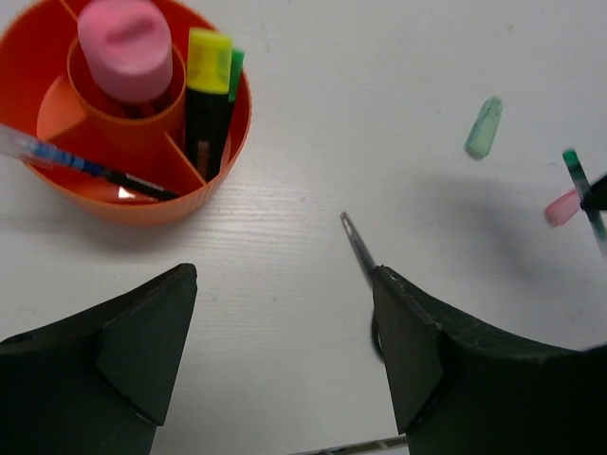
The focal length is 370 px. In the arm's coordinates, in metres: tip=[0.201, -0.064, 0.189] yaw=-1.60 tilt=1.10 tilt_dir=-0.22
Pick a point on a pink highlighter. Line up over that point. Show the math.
Pink highlighter: pixel (123, 33)
Where the gripper would land: (217, 287)
Offset right in the image ~ -0.069 m
Offset up in the image ~ 0.110 m
Image right, in the arm's axes = (cos(yaw), sin(yaw)) = (cos(-1.60), sin(-1.60)) = (-0.029, -1.000)
Image up, in the arm's axes = (-sin(yaw), cos(yaw)) = (1.000, -0.029)
Move = offset right * image right + offset up * image up = -0.069 * (-0.029, -1.000) + 0.110 * (1.000, -0.029) = (0.112, 0.066) m
Goal = tip + move = (0.201, -0.064) + (0.112, 0.066) = (0.313, 0.002) m
Length of the move = sqrt(0.112**2 + 0.066**2) = 0.130 m
Lined up before the move (within 0.02 m)? 0.130 >= 0.02, so no
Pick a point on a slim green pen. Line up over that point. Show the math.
Slim green pen: pixel (574, 166)
Where the gripper would land: (217, 287)
Offset right in the image ~ 0.272 m
Offset up in the image ~ 0.099 m
Image right, in the arm's axes = (cos(yaw), sin(yaw)) = (cos(-1.60), sin(-1.60)) = (-0.029, -1.000)
Image up, in the arm's axes = (-sin(yaw), cos(yaw)) = (1.000, -0.029)
Move = offset right * image right + offset up * image up = 0.272 * (-0.029, -1.000) + 0.099 * (1.000, -0.029) = (0.091, -0.275) m
Goal = tip + move = (0.201, -0.064) + (0.091, -0.275) = (0.292, -0.339) m
Length of the move = sqrt(0.091**2 + (-0.275)**2) = 0.290 m
Lined up before the move (within 0.02 m)? 0.290 >= 0.02, so no
